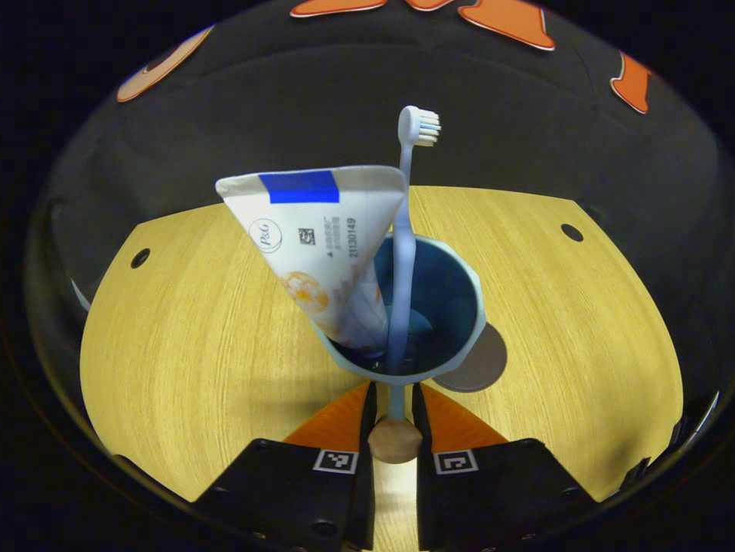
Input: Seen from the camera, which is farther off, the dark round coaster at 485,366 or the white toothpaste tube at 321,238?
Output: The dark round coaster.
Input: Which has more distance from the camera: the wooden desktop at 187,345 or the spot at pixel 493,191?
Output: The spot at pixel 493,191.
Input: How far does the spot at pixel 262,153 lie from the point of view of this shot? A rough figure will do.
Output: 14 inches.
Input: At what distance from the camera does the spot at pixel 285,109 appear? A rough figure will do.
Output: 11 inches.
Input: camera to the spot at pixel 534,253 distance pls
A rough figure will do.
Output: 11 inches.
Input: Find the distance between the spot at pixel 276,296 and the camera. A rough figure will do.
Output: 10 inches.
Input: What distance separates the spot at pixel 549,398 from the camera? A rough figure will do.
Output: 6 inches.
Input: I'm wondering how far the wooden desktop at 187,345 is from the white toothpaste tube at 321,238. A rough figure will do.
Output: 10 inches.
